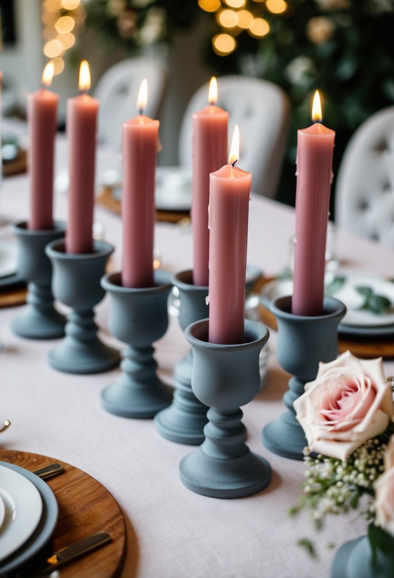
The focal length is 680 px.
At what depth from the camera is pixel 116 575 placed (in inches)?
21.6

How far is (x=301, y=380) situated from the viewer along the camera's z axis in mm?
740

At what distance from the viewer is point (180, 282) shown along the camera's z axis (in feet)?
2.51

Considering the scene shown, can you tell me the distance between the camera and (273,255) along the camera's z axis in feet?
4.56

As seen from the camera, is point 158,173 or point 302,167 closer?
point 302,167

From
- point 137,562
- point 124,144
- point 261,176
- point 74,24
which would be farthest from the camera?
point 74,24

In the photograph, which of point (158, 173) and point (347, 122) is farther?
point (347, 122)

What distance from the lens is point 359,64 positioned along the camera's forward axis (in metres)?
3.22

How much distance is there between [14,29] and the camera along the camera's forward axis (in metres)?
5.05

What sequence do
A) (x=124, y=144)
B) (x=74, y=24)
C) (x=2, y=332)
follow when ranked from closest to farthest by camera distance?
(x=124, y=144), (x=2, y=332), (x=74, y=24)

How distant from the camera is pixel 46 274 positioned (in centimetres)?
100

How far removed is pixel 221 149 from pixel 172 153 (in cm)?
436

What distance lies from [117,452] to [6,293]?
0.51 metres

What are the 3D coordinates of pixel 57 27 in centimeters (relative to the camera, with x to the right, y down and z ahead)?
(-95, -178, 463)

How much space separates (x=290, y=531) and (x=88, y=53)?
15.2ft

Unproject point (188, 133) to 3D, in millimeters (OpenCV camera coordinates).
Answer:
(-30, -572, 2508)

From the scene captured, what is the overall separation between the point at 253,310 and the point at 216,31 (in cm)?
329

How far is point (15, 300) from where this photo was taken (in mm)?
1132

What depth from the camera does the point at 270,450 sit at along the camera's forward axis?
76cm

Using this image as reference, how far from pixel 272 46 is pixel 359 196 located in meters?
1.86

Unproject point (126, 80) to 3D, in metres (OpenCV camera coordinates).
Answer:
(-0.30, -0.90, 2.94)

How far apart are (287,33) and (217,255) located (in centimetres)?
315

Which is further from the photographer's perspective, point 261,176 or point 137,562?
point 261,176
